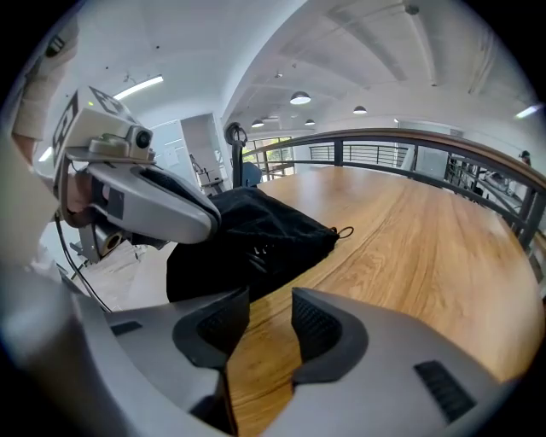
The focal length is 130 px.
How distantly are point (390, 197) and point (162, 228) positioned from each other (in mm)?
454

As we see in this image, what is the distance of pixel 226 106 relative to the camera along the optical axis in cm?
204.8

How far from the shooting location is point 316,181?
491 millimetres

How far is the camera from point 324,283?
0.436 feet

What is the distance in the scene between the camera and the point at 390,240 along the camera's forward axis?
0.16m

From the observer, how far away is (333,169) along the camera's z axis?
0.67 m

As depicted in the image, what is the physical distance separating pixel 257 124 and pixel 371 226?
5.43 m

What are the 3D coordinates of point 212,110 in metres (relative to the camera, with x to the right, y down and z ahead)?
(-1.495, -2.708, 2.352)

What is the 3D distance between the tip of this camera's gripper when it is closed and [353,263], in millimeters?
118

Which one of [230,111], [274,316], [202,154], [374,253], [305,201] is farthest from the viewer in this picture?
[202,154]

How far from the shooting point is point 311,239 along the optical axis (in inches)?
6.14

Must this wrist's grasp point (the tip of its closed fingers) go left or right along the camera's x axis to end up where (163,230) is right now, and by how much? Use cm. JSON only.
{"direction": "left", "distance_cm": 6.7}

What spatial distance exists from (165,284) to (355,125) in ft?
21.11

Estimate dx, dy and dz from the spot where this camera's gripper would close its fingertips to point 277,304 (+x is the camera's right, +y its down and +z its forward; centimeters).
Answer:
(1.1, 3.4, 1.5)

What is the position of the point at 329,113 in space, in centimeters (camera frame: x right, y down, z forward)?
(243.5, -474.0, 432.3)

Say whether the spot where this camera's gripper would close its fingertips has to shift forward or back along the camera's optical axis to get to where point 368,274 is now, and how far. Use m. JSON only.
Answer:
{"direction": "forward", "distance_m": 0.021}

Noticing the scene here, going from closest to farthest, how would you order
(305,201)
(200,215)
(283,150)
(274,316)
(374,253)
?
(200,215) → (274,316) → (374,253) → (305,201) → (283,150)

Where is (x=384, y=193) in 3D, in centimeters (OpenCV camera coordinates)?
(33.0, -8.6, 30.8)

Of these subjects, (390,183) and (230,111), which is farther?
(230,111)

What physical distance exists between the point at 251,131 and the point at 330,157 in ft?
12.66

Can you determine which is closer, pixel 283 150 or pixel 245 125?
pixel 245 125

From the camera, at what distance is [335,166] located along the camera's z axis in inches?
28.95

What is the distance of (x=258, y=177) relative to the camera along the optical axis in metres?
1.72

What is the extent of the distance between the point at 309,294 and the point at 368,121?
6.19m

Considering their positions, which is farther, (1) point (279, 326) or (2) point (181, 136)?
(2) point (181, 136)

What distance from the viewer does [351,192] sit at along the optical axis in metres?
0.34

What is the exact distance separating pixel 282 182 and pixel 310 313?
54.8 centimetres
